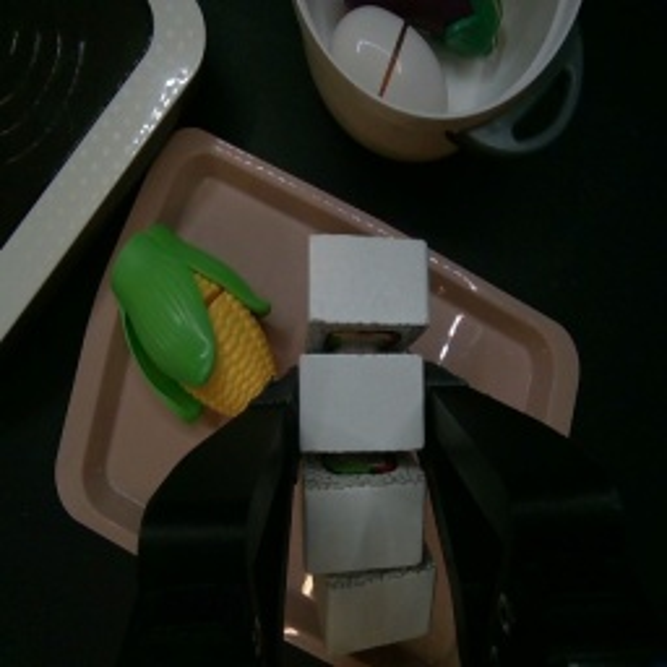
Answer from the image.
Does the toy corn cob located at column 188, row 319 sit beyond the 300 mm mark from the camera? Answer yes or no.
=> No.
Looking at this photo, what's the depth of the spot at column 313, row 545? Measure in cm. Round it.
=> Roughly 11 cm.
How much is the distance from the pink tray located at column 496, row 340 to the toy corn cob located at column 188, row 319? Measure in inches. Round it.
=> Roughly 6 in.
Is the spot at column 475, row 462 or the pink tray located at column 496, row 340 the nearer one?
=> The spot at column 475, row 462.
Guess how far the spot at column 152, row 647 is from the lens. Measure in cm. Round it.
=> Roughly 6 cm.
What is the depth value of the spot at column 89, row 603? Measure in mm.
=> Roughly 206 mm.
